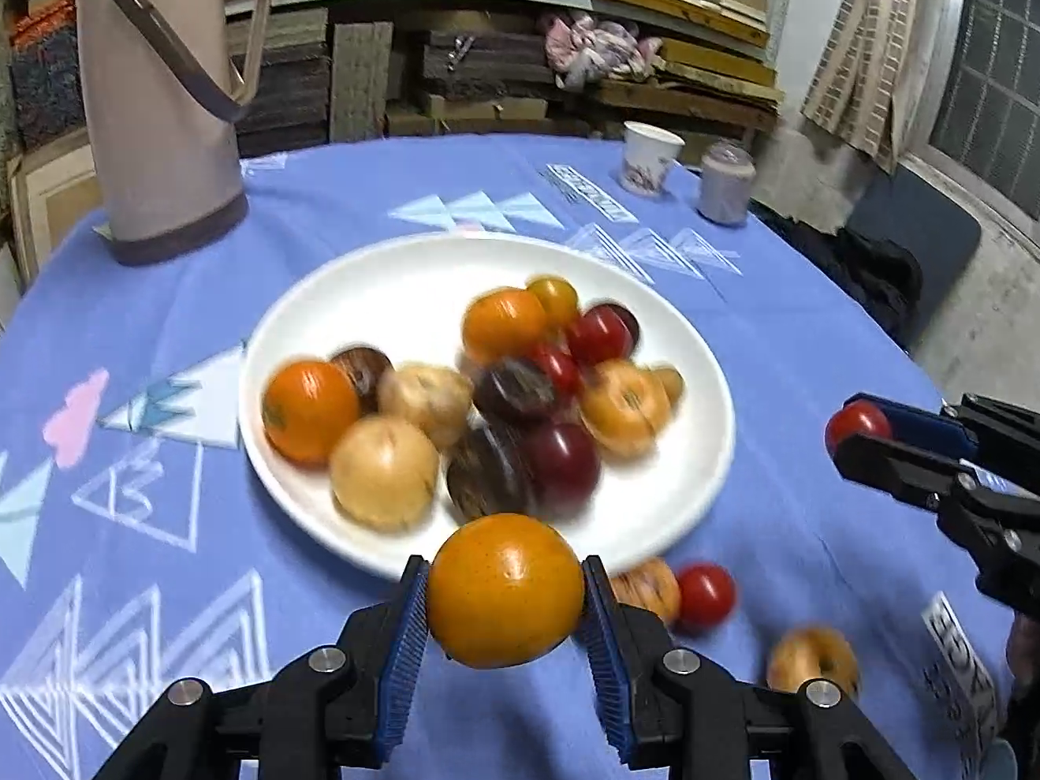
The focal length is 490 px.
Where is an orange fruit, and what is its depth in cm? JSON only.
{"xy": [505, 580], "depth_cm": 10.0}
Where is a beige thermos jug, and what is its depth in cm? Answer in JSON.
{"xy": [195, 99], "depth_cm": 26.1}
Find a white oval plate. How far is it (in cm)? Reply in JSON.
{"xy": [400, 295], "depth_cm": 30.3}
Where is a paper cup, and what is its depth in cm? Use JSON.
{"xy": [650, 153], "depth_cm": 48.1}
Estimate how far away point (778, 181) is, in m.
1.413
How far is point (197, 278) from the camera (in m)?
0.332
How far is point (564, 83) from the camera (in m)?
1.096
